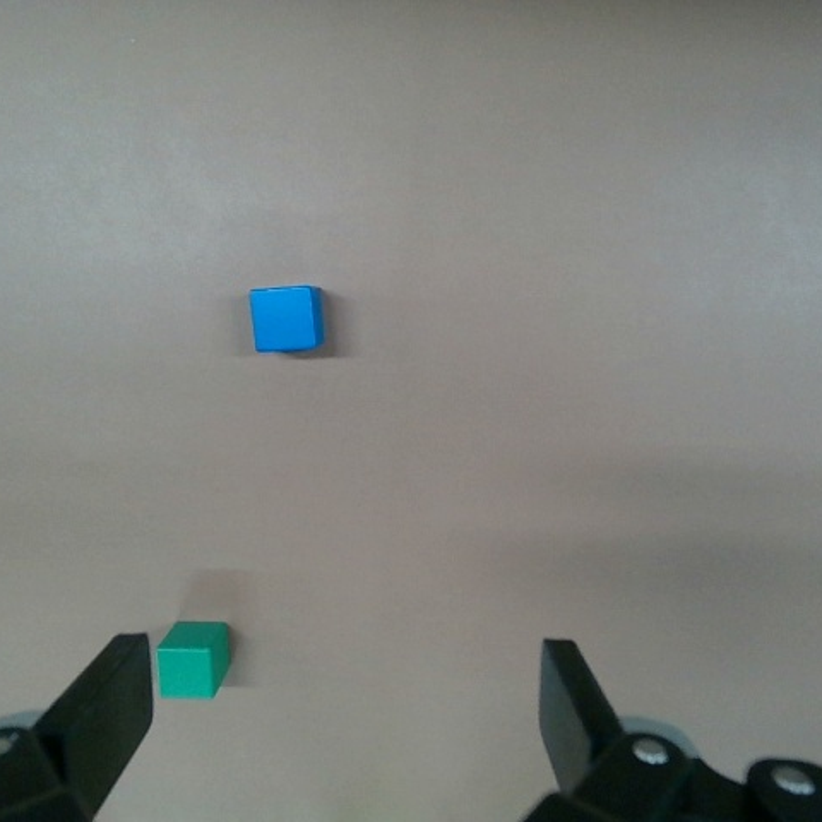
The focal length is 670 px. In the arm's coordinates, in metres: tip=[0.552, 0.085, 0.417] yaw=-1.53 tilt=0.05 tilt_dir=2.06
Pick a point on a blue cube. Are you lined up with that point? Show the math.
Blue cube: at (285, 321)
Going straight down, the gripper lands at: (403, 414)
Offset right in the image ≈ -0.091 m
Offset up in the image ≈ 0.083 m
Image right, in the arm's axes = (cos(yaw), sin(yaw)) = (cos(-1.53), sin(-1.53)) = (0.041, -0.999)
Image up, in the arm's axes = (-sin(yaw), cos(yaw)) = (0.999, 0.041)
Move = offset right × image right + offset up × image up = -0.091 × (0.041, -0.999) + 0.083 × (0.999, 0.041) = (0.079, 0.094) m
New position = tip + move = (0.552, 0.085) + (0.079, 0.094) = (0.631, 0.179) m
Distance to move = √(0.079² + 0.094²) = 0.123 m
Lined up (within 0.02 m)? 0.123 ≥ 0.02, so no
